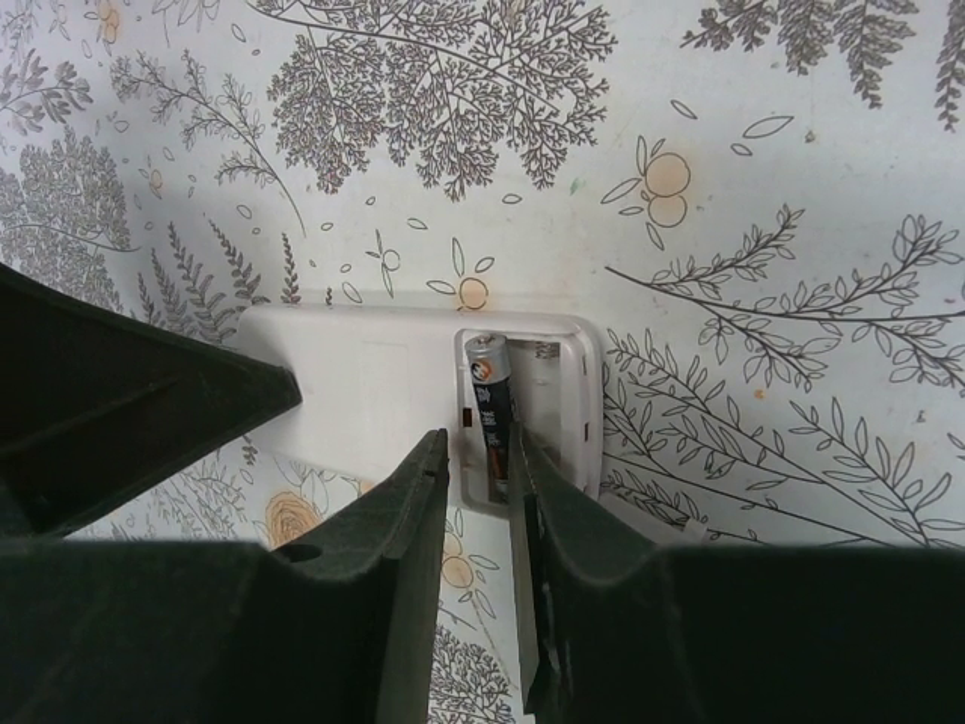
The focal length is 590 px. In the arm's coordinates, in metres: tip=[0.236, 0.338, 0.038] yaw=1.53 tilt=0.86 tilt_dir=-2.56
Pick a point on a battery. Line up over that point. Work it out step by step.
Battery: pixel (487, 350)
Spot straight below the gripper: (484, 441)
Offset right in the picture ≈ 0.004 m
Offset up in the picture ≈ 0.025 m
Picture right, in the arm's axes = (cos(yaw), sin(yaw)) = (cos(1.53), sin(1.53)) = (0.041, 0.999)
Picture up, in the arm's axes = (-sin(yaw), cos(yaw)) = (-0.999, 0.041)
Move = offset right × picture right + offset up × picture up = 0.004 × (0.041, 0.999) + 0.025 × (-0.999, 0.041) = (-0.025, 0.005) m
Goal = tip + move = (0.236, 0.338) + (-0.025, 0.005) = (0.211, 0.343) m
Length of the move = √((-0.025)² + 0.005²) = 0.025 m
Lined up before the move (within 0.02 m)? 0.025 ≥ 0.02, so no
